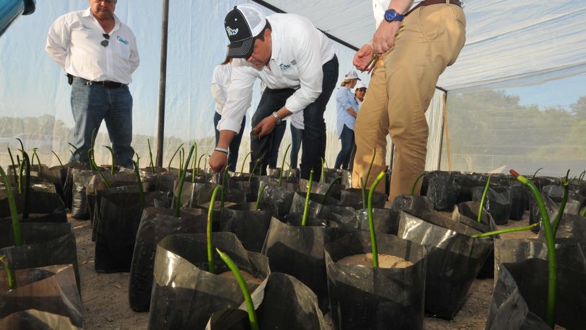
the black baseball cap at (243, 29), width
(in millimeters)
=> 178 mm, roughly.
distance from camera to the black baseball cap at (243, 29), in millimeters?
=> It's about 1979 mm away.
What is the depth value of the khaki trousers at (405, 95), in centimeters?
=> Estimated at 176.2 cm.
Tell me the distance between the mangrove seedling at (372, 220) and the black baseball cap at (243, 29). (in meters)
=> Looks like 1.439 m.
